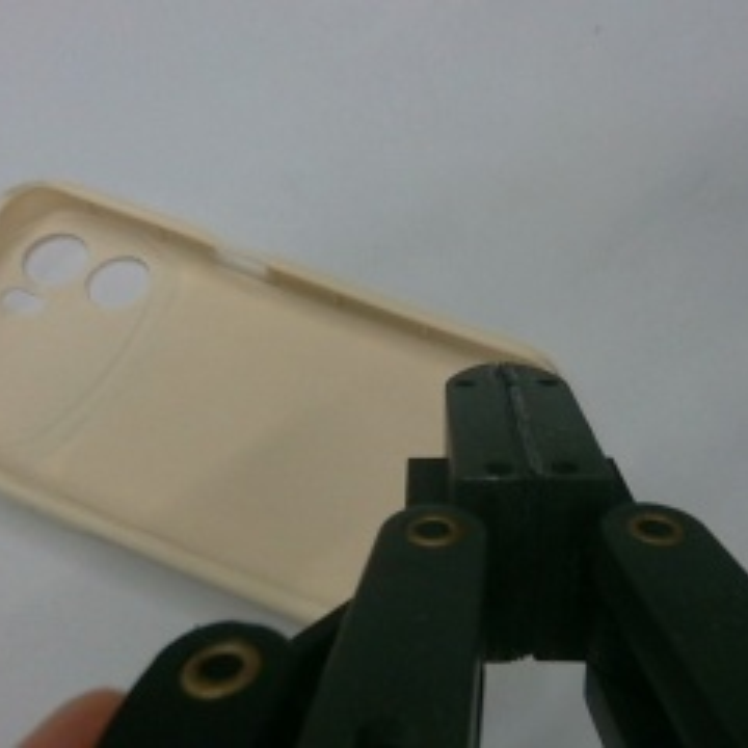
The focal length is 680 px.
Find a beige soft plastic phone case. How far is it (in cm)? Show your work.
Location: (154, 381)
Endpoints: (122, 544), (241, 256)
Size in pixels = sqrt((241 - 122)^2 + (544 - 256)^2) = 312 px
Actual size ≈ 8.6 cm
Distance from the camera = focal length * actual size / size in pixels = 680 * 8.6 / 312 = 18.7 cm
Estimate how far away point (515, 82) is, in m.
0.246
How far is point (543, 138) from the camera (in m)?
0.232
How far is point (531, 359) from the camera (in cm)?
18.8
